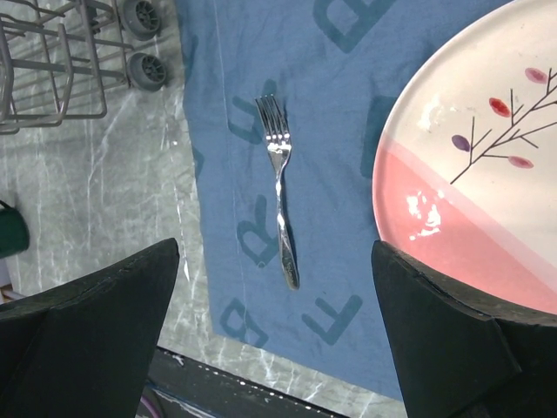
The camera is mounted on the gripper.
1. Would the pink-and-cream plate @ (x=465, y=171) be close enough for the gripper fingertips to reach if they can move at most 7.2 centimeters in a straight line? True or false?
False
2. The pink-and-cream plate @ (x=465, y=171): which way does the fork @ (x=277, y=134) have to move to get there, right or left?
right
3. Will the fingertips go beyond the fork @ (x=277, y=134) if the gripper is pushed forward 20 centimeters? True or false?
True
